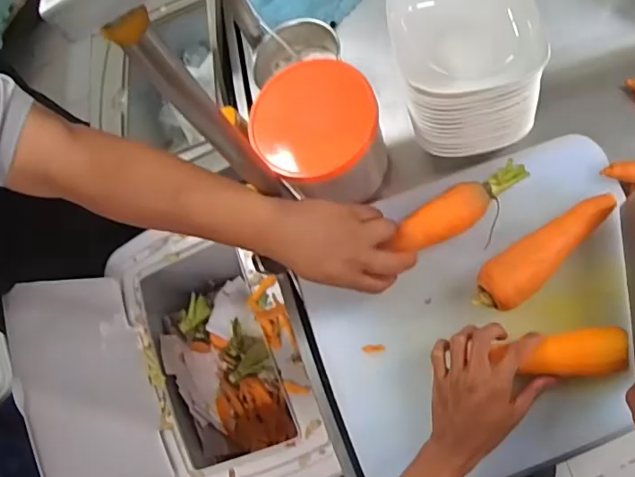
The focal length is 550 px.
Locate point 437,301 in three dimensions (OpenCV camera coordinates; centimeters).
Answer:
(13.2, 7.1, 60.4)

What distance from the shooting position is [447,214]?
1.941 feet

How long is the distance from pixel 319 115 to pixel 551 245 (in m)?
0.28

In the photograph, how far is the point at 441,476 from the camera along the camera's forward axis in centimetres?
47.9

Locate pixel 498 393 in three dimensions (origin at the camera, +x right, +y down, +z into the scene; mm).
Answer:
(167, 153, 499)

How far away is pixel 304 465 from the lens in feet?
2.61

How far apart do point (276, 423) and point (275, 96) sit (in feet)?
2.08

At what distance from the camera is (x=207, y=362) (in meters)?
1.03

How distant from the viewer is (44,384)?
79.5 cm

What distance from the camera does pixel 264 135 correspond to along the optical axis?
1.969 feet

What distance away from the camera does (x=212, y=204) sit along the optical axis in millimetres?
538

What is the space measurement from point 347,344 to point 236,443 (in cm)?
51.9

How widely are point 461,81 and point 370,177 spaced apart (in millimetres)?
197

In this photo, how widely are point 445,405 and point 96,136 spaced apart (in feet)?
1.40

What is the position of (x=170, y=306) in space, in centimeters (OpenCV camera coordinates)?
(-30.9, 14.0, 110.7)

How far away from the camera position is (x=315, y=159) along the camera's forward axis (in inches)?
23.50

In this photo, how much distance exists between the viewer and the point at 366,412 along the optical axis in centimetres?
60.1
